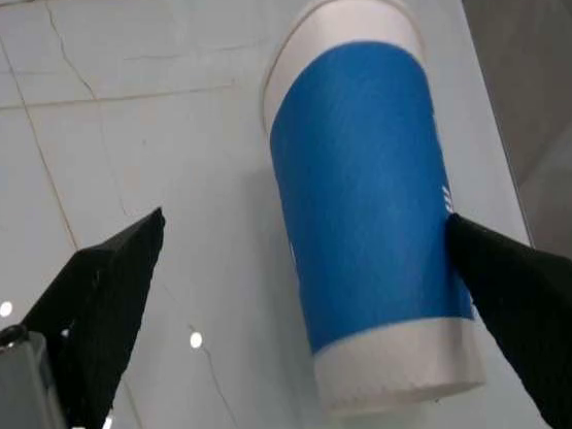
[request] Which one is less deep in the scene, the surface at (230, 47) or the surface at (101, 227)?
[reply] surface at (101, 227)
[request] Which one is less deep in the scene, the surface at (477, 155) or the surface at (437, 28)?
[reply] surface at (477, 155)
[request] Which one is less deep in the scene, the surface at (112, 204) or the surface at (64, 10)?
[reply] surface at (112, 204)
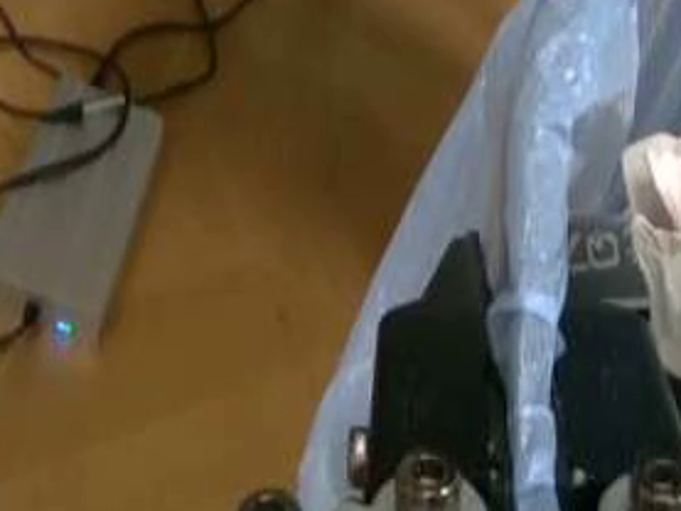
[request] Which one is less deep in the scene, the surface at (310, 97) or the grey power adapter near (65, 224)?
[reply] grey power adapter near (65, 224)
[request] Which one is less deep in the scene, the surface at (72, 40) or the surface at (94, 350)?
[reply] surface at (94, 350)
[request] Which one is less deep in the scene, the surface at (131, 156) or the surface at (318, 94)?
[reply] surface at (131, 156)
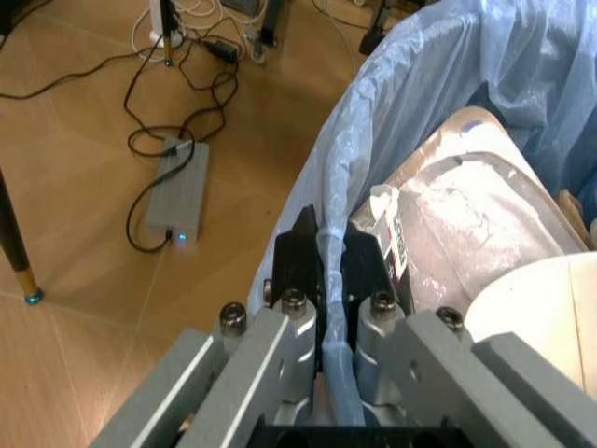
[request] Which one is less deep in the scene, the surface at (489, 160) or the surface at (104, 247)?
[reply] surface at (489, 160)
[request] Which one is less deep in the scene, the surface at (48, 398) or the surface at (186, 186)?
[reply] surface at (48, 398)
[request] Which one is less deep in the scene, the surface at (93, 336) or the surface at (460, 158)?
[reply] surface at (460, 158)
